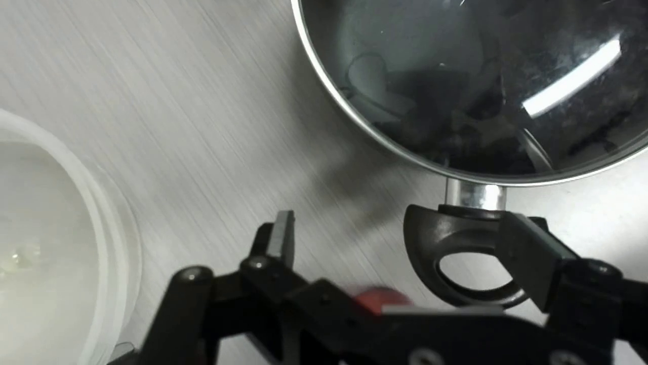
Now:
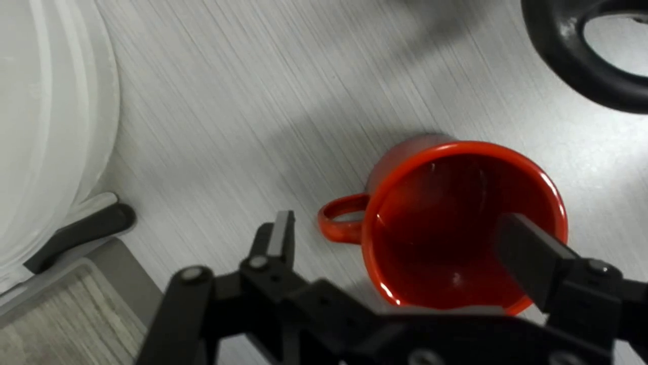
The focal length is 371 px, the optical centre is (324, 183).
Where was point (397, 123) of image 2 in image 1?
[355, 282]
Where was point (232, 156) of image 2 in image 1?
hidden
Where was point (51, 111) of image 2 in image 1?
[107, 308]
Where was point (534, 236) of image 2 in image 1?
on the gripper
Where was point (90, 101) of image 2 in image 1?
[129, 289]
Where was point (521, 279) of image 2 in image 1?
on the gripper
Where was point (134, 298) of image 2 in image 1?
out of view
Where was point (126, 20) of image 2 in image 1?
[153, 214]
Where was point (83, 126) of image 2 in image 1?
[123, 309]
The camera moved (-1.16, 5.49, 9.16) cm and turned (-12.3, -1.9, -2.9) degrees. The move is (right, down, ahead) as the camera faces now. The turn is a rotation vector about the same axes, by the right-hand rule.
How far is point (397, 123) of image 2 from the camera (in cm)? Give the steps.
Same point in image 1: (355, 282)
Lens distortion: small
With the camera's turn undone = (355, 282) rotated by (12.3, 1.9, 2.9) degrees = (363, 202)
Disparity in y = 202 − 123 = 79 px
Pixels from centre = 202 − 183 = 19 px
Depth = (focal length × move down − pixels from centre × move ahead) ÷ disparity = (371 × 5.49 − 19 × 9.16) ÷ 79 = (2036.79 − 174.04) ÷ 79 = 1862.75 ÷ 79 = 23.6 cm
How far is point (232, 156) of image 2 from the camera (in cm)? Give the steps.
Same point in image 1: hidden, so can't triangulate
Depth ≈ 25.6 cm
